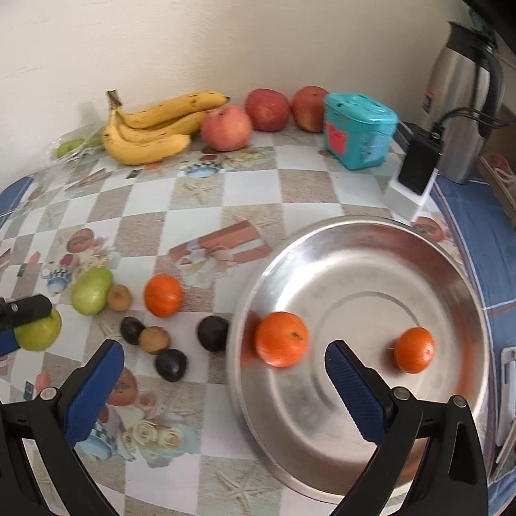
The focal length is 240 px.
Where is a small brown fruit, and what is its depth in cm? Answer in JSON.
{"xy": [119, 297], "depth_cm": 21.4}
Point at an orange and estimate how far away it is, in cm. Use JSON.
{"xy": [163, 295], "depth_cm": 19.6}
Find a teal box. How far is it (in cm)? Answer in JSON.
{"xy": [358, 129], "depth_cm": 21.1}
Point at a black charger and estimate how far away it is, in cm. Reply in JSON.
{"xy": [418, 162], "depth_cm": 16.9}
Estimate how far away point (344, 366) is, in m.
0.091
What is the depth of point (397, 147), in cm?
28.1
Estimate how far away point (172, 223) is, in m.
0.269
